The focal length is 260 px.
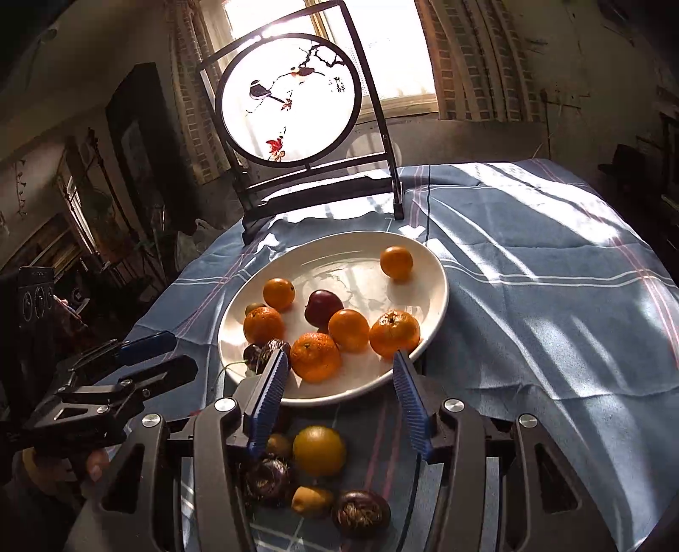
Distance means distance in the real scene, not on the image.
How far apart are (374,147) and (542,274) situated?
1.05m

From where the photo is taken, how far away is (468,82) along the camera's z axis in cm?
62.5

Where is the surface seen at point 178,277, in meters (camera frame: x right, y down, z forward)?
(-0.364, -0.025, 0.505)

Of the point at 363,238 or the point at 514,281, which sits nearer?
the point at 514,281

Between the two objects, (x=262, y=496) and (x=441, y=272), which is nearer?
(x=262, y=496)

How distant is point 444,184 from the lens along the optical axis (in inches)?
20.69

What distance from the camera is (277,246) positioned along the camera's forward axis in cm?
48.2

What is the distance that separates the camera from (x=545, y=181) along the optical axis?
41.8cm

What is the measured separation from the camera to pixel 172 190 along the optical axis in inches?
52.87

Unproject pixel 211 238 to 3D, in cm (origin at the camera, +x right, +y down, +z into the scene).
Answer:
(-68.9, -26.7, 124.7)

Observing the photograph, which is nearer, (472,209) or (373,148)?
(472,209)

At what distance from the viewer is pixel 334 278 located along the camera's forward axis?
342 millimetres

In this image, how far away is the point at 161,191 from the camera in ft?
4.23

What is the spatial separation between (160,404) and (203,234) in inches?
46.89

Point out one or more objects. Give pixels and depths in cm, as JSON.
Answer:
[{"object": "red plum", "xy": [324, 306], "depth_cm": 25.8}, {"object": "white oval plate", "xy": [437, 297], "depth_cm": 23.6}, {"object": "yellow-orange fruit", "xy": [319, 450], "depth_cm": 15.0}, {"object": "small orange", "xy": [396, 263], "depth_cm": 29.1}]

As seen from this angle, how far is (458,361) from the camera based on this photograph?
0.662 feet

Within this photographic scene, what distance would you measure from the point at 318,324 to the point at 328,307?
0.02 metres

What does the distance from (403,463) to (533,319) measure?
183 mm
